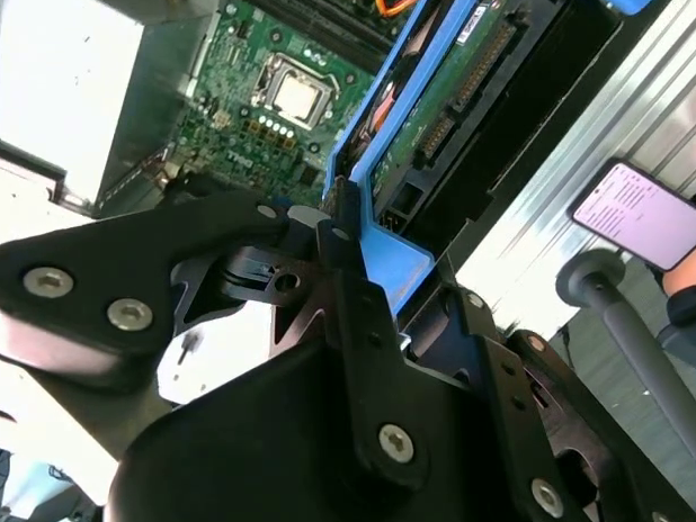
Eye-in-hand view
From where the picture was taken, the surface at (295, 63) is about 399 mm away.
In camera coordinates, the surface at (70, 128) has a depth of 295 mm.
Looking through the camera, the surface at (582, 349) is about 1687 mm away.
